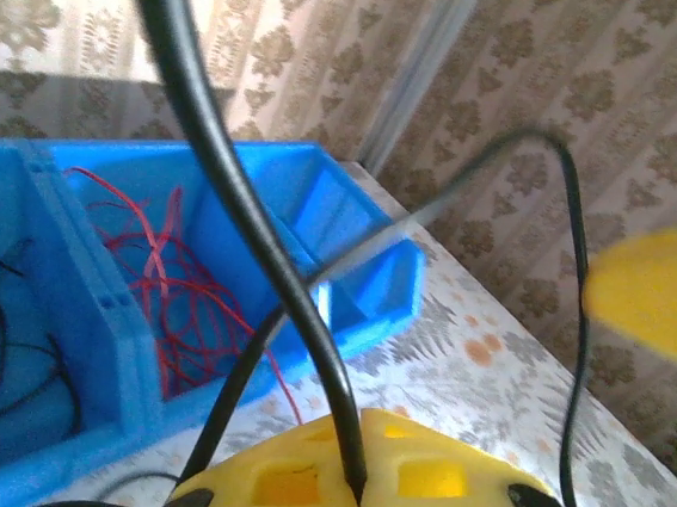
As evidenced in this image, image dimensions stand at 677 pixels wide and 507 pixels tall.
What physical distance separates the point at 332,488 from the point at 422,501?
13 mm

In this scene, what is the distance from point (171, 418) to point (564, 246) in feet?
1.970

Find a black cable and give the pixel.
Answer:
(229, 180)

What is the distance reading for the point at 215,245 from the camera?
480mm

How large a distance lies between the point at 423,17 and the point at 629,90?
324 mm

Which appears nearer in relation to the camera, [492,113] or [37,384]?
[37,384]

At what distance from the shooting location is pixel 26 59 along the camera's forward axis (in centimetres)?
43.7

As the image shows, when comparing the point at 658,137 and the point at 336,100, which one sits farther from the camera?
the point at 336,100

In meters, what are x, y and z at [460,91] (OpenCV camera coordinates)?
(0.199, -0.266, 0.759)

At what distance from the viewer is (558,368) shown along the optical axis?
64.3 centimetres

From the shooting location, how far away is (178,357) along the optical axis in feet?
1.332

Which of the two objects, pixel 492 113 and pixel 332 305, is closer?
pixel 332 305

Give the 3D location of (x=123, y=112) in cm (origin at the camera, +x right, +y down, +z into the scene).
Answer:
(-24.3, -16.0, 53.5)

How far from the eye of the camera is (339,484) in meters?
0.064

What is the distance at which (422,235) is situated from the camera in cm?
75.3

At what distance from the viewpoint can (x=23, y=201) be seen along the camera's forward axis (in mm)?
368

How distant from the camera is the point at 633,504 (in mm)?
507

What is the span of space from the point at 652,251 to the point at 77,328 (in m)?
0.334
